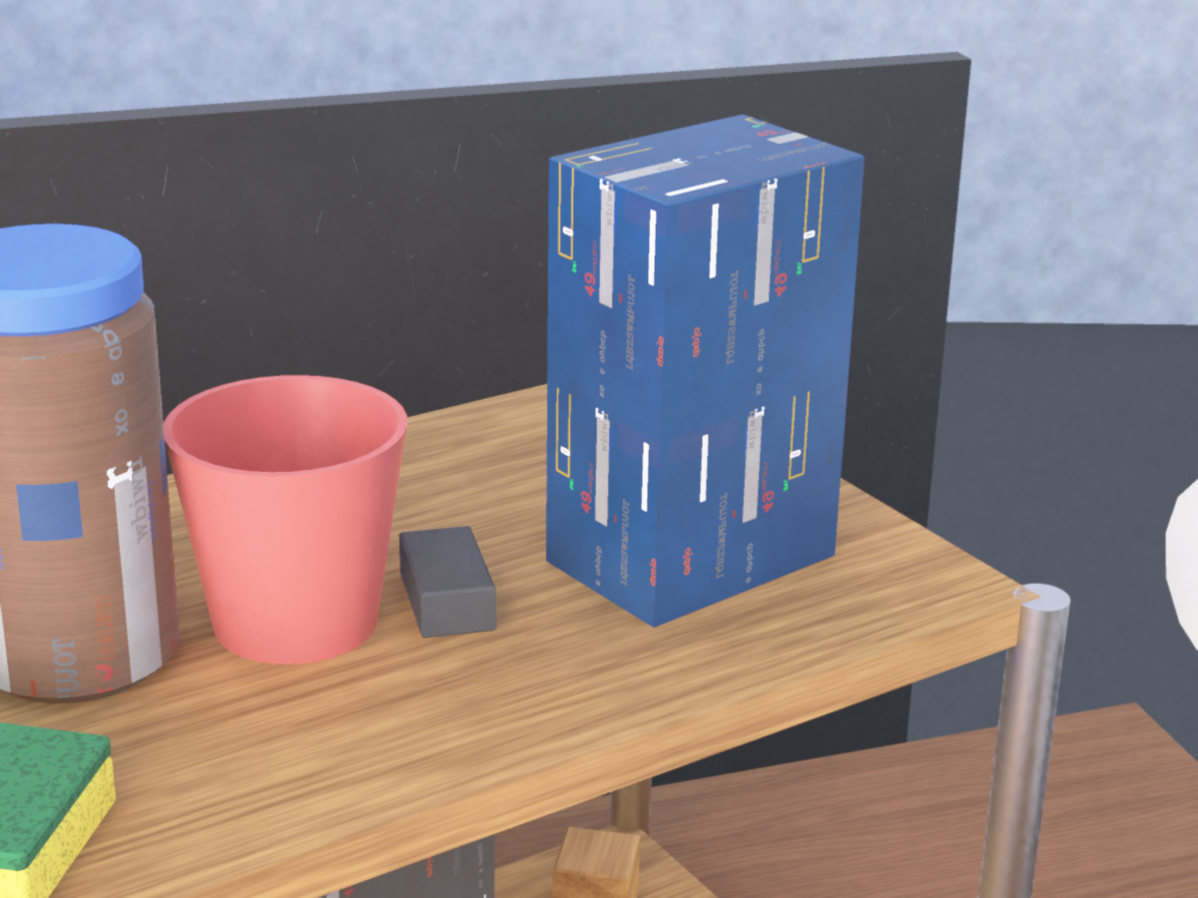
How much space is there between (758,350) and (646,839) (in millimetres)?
409

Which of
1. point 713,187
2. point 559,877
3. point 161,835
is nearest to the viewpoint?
point 161,835

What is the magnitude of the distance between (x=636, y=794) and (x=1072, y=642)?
185.2 cm

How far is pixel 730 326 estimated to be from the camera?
72.2 centimetres

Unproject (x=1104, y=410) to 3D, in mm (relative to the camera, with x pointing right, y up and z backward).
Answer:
(845, 64, -3506)

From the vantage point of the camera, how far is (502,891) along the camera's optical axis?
1028mm

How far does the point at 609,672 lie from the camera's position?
724 millimetres

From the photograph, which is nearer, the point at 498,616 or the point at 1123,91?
the point at 498,616

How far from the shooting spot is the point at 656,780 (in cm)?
151.4

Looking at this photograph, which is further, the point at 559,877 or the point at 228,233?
the point at 228,233

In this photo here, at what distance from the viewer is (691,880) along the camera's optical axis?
1039 millimetres

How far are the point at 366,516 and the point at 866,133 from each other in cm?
72.6

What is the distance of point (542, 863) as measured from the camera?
1.05 metres

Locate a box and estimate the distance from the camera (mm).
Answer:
[698, 360], 718 mm

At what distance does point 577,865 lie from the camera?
38.93 inches

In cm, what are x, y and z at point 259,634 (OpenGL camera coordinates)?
(-11.7, -6.3, -71.9)

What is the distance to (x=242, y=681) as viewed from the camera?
0.71m

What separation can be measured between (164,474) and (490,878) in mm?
213
